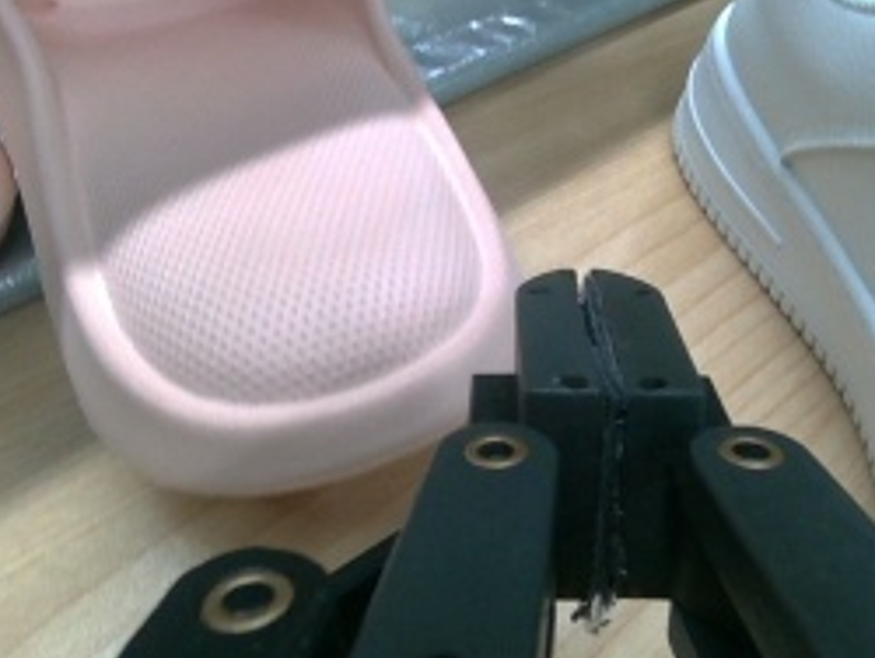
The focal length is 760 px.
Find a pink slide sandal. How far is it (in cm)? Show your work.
Location: (278, 264)
Edge pixels: (37, 236), (428, 102)
Apparent span = √((428 − 37)² + (236 − 102)²) = 413 px
Real span ≈ 8.4 cm
Distance = focal length × real span / apparent span = 760 × 8.4 / 413 = 15.5 cm
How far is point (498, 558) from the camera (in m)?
0.06
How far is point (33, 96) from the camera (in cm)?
16.7
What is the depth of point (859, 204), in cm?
16.5
